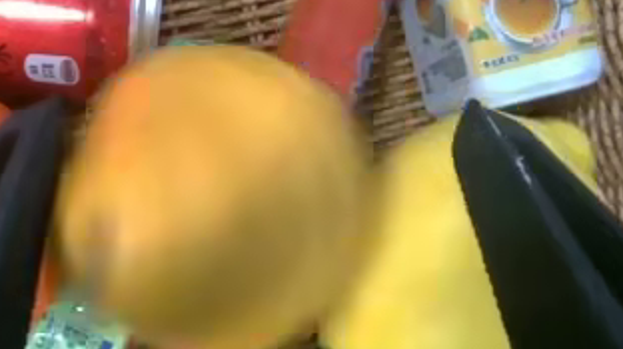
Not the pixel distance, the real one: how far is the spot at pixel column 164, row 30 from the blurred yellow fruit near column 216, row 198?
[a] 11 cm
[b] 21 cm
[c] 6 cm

[a] 11 cm

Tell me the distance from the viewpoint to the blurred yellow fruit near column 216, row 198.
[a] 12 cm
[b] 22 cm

[a] 12 cm

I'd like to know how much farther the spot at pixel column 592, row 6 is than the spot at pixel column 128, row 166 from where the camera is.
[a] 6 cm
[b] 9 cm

[b] 9 cm

